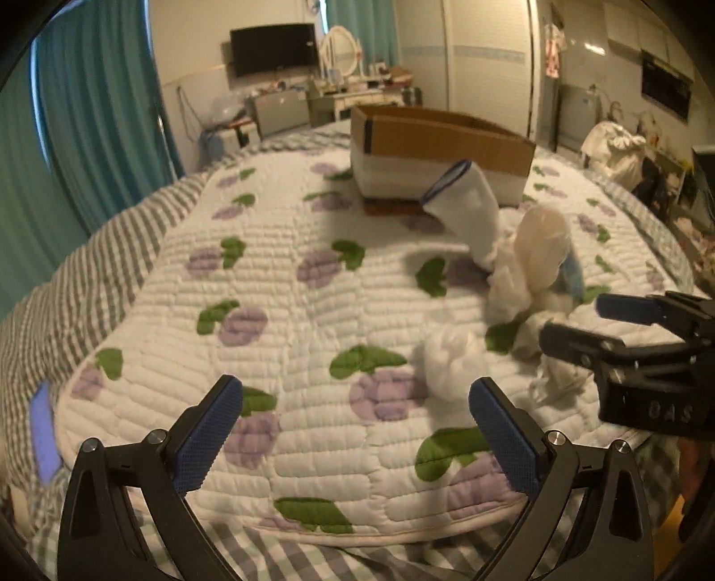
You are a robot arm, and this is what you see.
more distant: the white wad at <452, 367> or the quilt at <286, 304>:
quilt
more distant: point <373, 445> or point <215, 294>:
point <215, 294>
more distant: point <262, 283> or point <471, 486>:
point <262, 283>
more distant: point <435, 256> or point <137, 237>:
point <137, 237>
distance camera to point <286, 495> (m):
0.12
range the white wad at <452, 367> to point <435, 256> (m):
0.14
